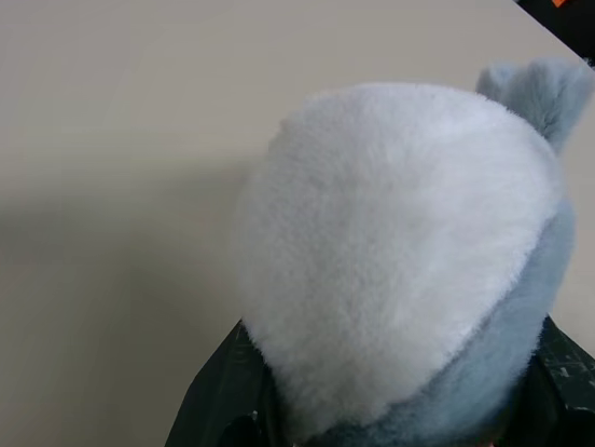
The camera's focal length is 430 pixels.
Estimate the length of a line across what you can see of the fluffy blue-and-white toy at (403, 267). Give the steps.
Physical span ~ 5.3 cm
Endpoints: (236, 244), (558, 289)
Apparent span = sqrt((558 - 236)**2 + (289 - 244)**2) = 325 px
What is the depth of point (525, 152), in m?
0.07
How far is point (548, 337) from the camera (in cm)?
7.3
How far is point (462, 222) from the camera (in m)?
0.06
